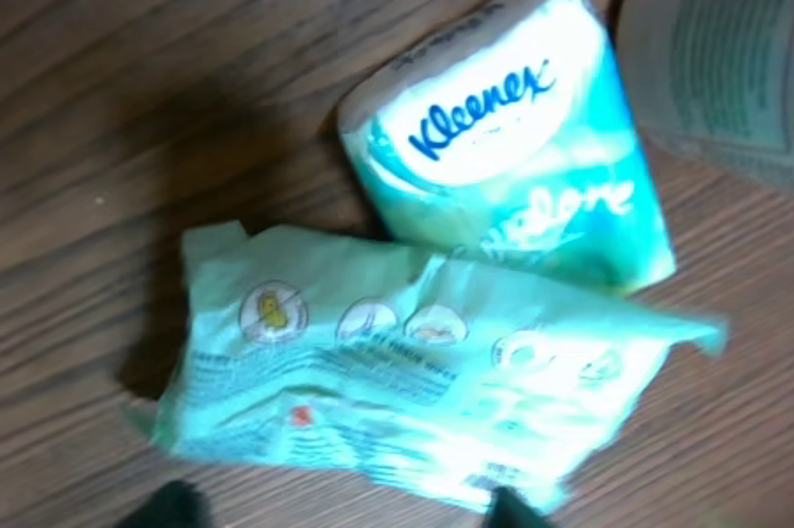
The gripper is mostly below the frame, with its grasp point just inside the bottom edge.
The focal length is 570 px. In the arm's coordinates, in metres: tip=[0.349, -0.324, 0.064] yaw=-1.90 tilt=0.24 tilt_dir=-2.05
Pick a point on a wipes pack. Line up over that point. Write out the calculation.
Wipes pack: pixel (492, 143)
Spot straight below the gripper: (299, 396)
Offset right in the image ≈ 0.043 m
Offset up in the image ≈ 0.050 m
Image right, in the arm's axes = (cos(yaw), sin(yaw)) = (cos(-1.90), sin(-1.90)) = (-0.323, -0.946)
Image up, in the arm's axes = (-sin(yaw), cos(yaw)) = (0.946, -0.323)
Move = offset right · image right + offset up · image up = 0.043 · (-0.323, -0.946) + 0.050 · (0.946, -0.323) = (0.033, -0.057) m
Goal = tip + move = (0.349, -0.324) + (0.033, -0.057) = (0.382, -0.381) m
Length of the move = √(0.033² + (-0.057)²) = 0.066 m
Lined up before moving (within 0.02 m)? 0.066 ≥ 0.02, so no
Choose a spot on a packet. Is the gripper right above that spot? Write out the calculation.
Packet: pixel (411, 365)
Spot straight below the gripper: (299, 396)
Offset right in the image ≈ 0.023 m
Offset up in the image ≈ 0.008 m
Image right, in the arm's axes = (cos(yaw), sin(yaw)) = (cos(-1.90), sin(-1.90)) = (-0.323, -0.946)
Image up, in the arm's axes = (-sin(yaw), cos(yaw)) = (0.946, -0.323)
Move = offset right · image right + offset up · image up = 0.023 · (-0.323, -0.946) + 0.008 · (0.946, -0.323) = (0.000, -0.024) m
Goal = tip + move = (0.349, -0.324) + (0.000, -0.024) = (0.349, -0.348) m
Length of the move = √(0.000² + (-0.024)²) = 0.024 m
Lined up (within 0.02 m)? 0.024 ≥ 0.02, so no
